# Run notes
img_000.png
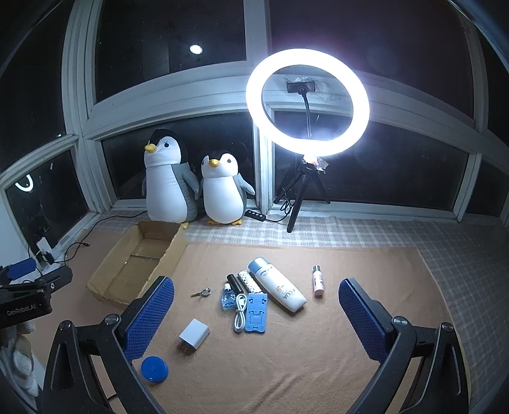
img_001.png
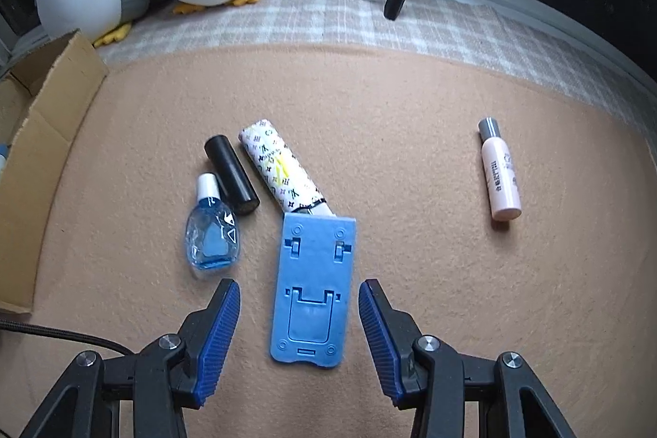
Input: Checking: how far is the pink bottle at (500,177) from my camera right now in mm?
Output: approximately 151 millimetres
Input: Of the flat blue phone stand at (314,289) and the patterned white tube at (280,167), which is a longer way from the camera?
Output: the patterned white tube
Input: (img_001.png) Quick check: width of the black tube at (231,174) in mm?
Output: approximately 17 millimetres
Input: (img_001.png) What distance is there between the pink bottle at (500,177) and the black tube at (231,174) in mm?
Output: approximately 165 millimetres
